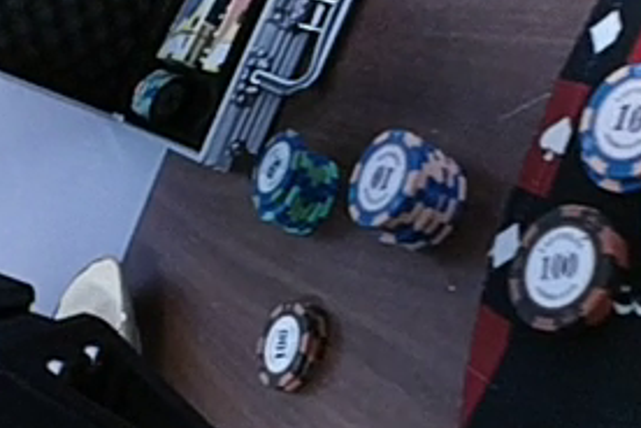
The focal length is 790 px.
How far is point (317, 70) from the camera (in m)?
0.41
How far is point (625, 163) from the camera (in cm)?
22.8
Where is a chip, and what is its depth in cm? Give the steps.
Position in the image: (567, 266)
Edges: (546, 330), (589, 207)
Size in pixels = sqrt((589 - 546)^2 + (330 - 207)^2) = 130 px
True size ≈ 3.9 cm
Distance from the camera = focal length * true size / size in pixels = 790 * 3.9 / 130 = 23.7 cm
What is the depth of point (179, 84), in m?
0.53
